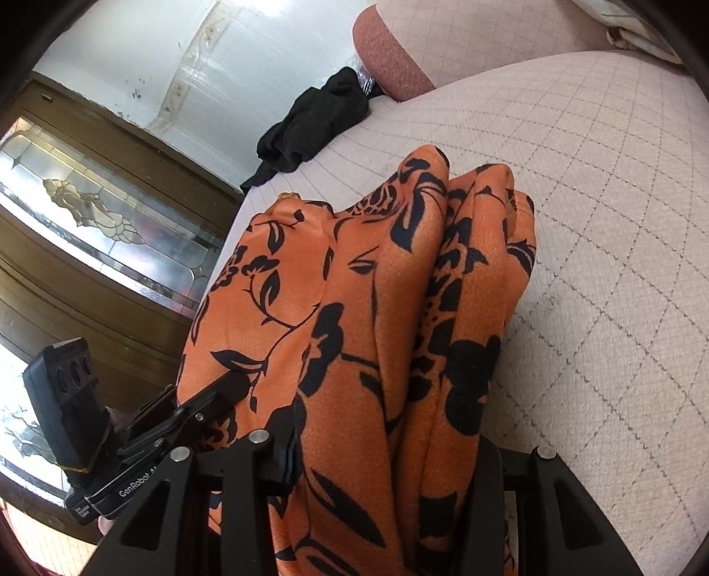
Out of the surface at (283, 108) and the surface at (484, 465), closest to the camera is the surface at (484, 465).
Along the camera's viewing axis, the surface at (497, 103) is 21.6 cm out.
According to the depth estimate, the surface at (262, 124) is 83.4 cm from the camera.
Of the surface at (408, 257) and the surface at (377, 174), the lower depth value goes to the surface at (408, 257).
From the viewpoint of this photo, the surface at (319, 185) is 40.3 cm away.
